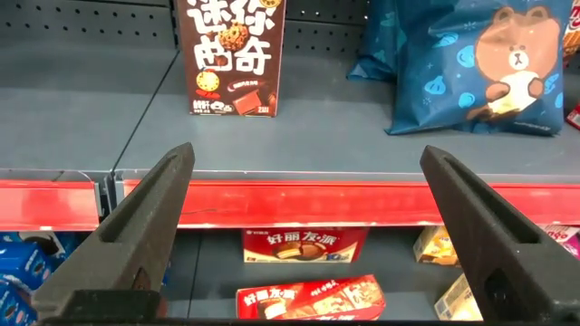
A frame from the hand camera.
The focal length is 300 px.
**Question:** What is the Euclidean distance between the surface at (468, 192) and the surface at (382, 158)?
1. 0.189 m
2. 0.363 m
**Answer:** 1

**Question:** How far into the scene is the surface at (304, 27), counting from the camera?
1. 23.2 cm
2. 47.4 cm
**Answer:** 2

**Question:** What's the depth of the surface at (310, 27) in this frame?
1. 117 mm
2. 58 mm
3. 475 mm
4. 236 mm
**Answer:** 3

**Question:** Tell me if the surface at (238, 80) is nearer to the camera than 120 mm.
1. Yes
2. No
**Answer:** 2

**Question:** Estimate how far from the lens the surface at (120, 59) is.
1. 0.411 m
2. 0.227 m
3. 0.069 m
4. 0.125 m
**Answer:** 1

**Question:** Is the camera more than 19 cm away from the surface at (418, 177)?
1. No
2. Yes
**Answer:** 2

